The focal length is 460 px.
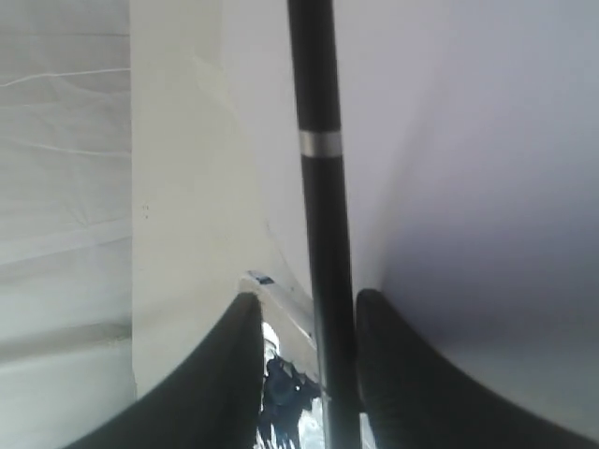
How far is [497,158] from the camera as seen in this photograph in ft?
0.348

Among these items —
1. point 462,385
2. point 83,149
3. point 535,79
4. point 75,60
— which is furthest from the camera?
point 83,149

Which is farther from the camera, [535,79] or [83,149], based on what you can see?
[83,149]

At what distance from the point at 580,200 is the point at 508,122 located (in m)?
0.022

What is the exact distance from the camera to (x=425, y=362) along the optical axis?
81 millimetres

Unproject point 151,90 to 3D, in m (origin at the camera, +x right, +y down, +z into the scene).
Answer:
(-0.134, -0.104, 0.422)

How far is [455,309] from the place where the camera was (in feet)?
0.412

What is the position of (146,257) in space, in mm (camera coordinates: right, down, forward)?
(-202, 70, 616)

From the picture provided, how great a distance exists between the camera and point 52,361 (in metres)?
1.191

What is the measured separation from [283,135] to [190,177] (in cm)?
16.8

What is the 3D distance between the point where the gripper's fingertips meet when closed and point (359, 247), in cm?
5.0

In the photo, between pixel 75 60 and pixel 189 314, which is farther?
pixel 75 60

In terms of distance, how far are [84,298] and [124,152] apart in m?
0.459

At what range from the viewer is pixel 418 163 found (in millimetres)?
129

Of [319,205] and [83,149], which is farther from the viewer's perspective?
[83,149]

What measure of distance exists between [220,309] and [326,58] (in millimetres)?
268

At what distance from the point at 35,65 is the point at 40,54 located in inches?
0.70

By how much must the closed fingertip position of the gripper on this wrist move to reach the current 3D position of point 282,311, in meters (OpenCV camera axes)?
(-0.007, 0.005, 0.048)

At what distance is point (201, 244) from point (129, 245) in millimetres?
620

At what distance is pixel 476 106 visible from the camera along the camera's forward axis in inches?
4.27

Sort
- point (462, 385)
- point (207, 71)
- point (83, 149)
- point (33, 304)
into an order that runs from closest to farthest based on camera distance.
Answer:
1. point (462, 385)
2. point (207, 71)
3. point (83, 149)
4. point (33, 304)

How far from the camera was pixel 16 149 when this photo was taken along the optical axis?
0.626m

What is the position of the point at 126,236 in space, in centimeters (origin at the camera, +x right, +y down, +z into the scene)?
(-32.9, 6.0, 88.9)

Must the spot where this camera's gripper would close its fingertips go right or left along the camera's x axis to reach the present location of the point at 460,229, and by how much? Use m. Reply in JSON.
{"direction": "right", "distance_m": 0.040}

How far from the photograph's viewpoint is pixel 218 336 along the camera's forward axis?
0.313 ft

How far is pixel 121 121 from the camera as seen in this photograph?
0.660 metres

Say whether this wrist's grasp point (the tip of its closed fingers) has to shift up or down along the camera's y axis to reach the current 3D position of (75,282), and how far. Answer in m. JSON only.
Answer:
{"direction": "down", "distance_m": 0.125}
